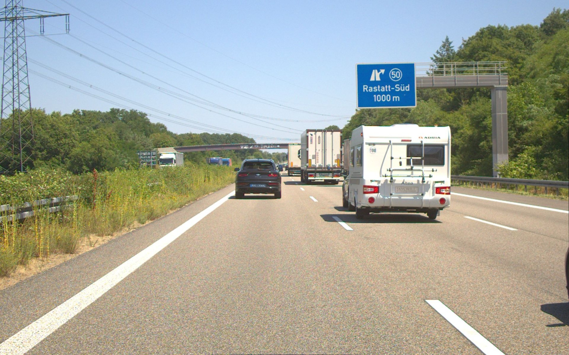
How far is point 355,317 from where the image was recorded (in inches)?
396

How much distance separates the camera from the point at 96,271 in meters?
14.0

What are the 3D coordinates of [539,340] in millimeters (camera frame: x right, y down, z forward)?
(2206, 1429, 8730)

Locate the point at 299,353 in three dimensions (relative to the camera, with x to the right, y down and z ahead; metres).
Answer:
(0.13, 1.42, 8.10)

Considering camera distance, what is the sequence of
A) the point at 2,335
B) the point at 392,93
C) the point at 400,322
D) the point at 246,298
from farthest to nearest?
the point at 392,93, the point at 246,298, the point at 400,322, the point at 2,335

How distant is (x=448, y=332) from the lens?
913 cm

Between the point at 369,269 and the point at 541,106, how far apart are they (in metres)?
58.7

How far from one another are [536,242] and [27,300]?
1129 centimetres

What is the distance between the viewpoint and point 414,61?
7006 centimetres

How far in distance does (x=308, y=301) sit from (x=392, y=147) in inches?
545

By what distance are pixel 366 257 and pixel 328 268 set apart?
75.0 inches

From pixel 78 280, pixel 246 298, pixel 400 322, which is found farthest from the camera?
pixel 78 280

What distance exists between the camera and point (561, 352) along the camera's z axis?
8179 mm

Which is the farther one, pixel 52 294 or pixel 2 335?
pixel 52 294

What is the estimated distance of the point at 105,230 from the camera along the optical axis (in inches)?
843

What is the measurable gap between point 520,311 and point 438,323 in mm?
1197

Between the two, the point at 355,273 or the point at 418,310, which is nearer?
the point at 418,310

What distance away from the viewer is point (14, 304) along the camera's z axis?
10.8 m

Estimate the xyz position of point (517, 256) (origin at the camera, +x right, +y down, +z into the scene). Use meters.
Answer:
(3.83, 1.34, 16.56)

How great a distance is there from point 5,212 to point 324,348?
10238 millimetres

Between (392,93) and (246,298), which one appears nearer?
(246,298)

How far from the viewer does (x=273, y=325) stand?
31.0ft

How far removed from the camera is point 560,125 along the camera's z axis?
64764 mm
